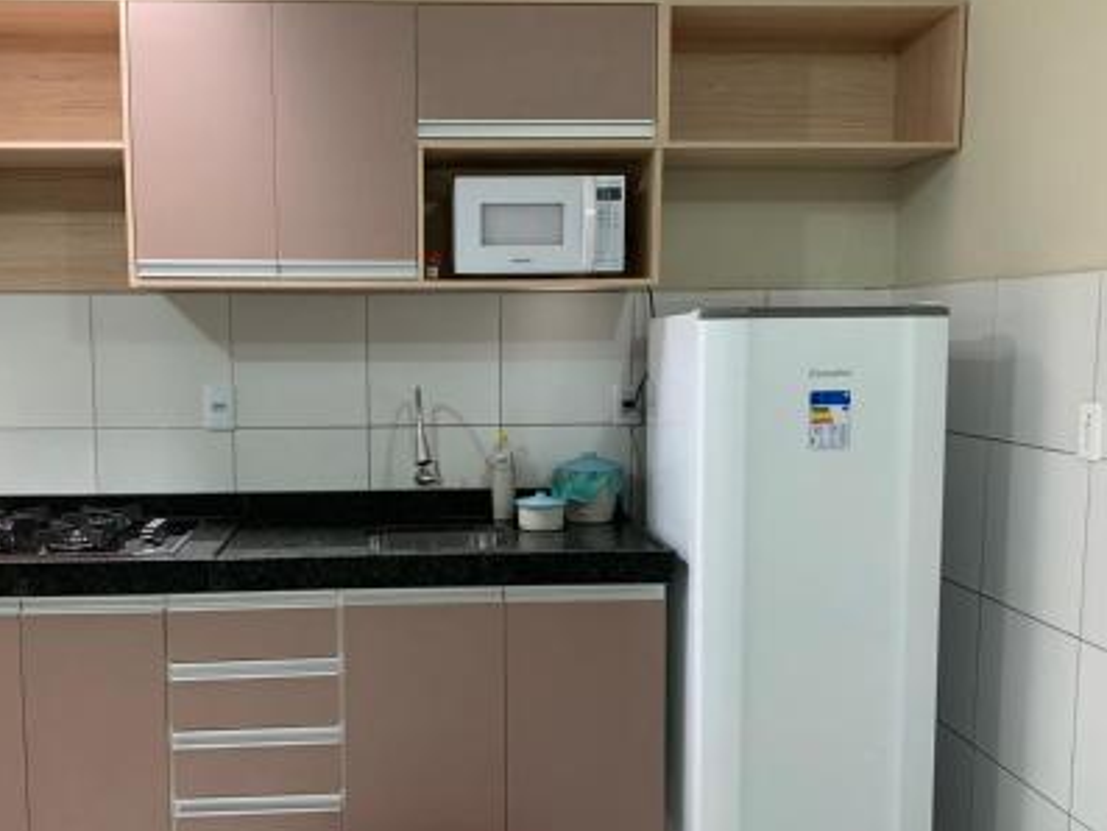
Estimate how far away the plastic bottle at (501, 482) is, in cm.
287.7
